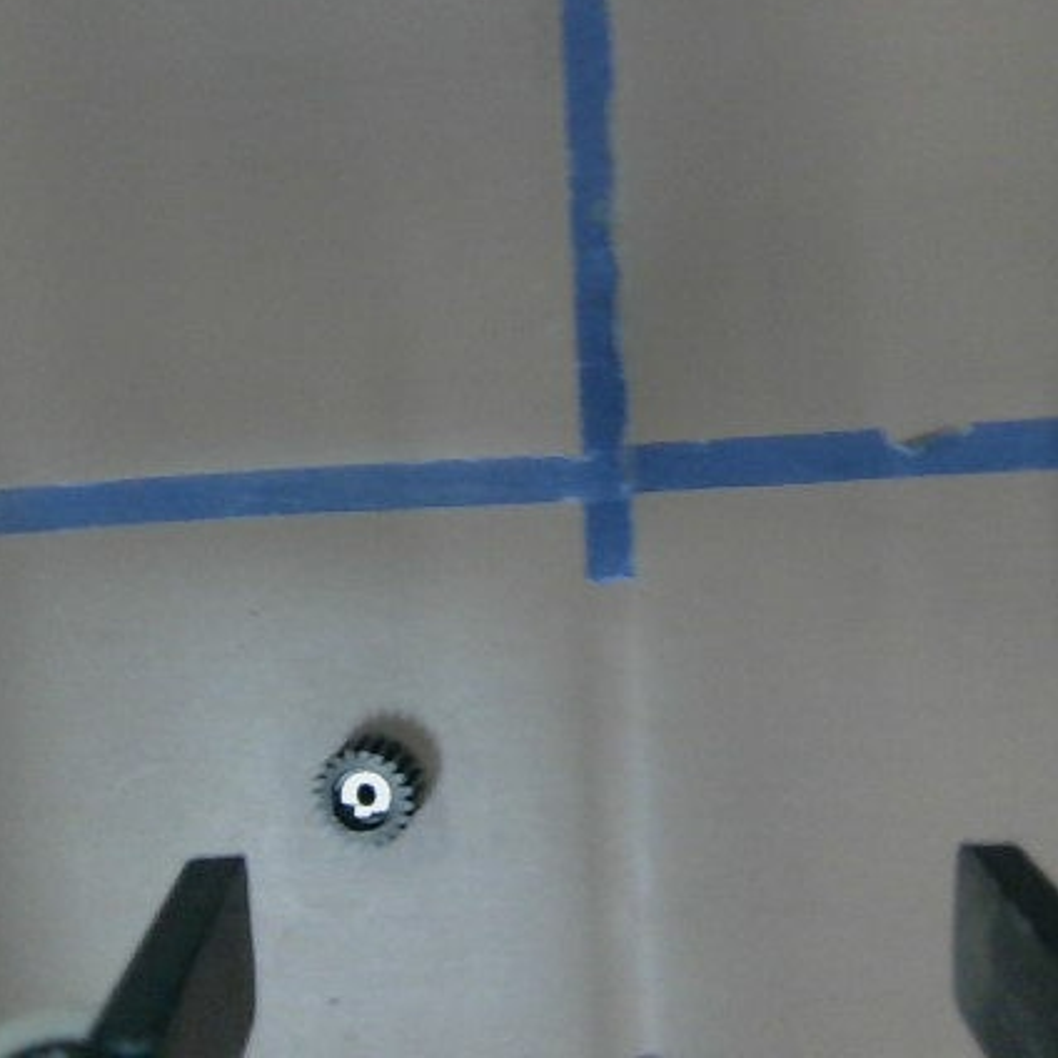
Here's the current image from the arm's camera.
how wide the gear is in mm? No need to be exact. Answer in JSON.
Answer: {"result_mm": 23}
